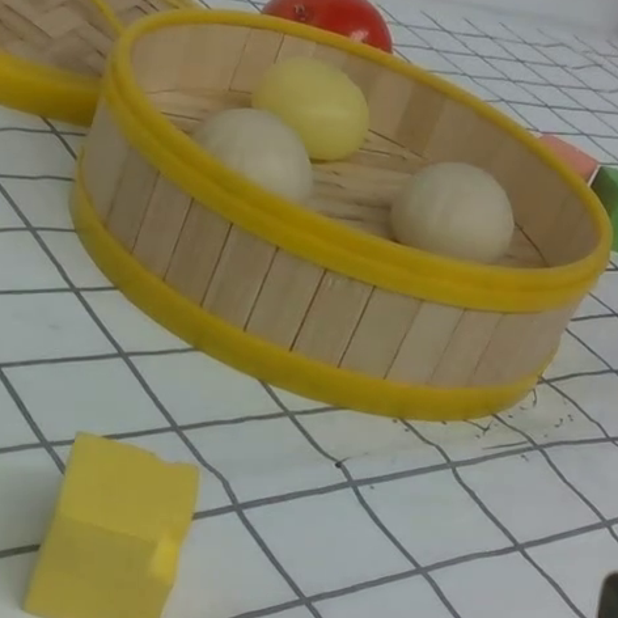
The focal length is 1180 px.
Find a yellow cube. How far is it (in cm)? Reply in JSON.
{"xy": [102, 575], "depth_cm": 29.7}
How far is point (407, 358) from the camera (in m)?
0.41
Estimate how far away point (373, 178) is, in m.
0.55
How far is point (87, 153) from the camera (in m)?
0.46
